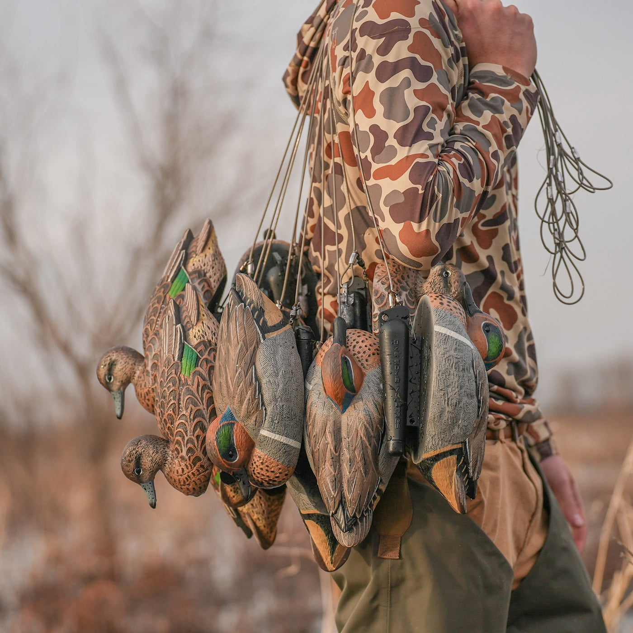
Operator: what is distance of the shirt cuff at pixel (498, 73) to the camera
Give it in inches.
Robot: It's 50.6 in away.
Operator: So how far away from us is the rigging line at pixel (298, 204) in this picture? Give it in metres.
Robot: 1.386 m or so.
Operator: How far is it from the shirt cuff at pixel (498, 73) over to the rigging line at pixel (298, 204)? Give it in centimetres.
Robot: The distance is about 31.0 cm.
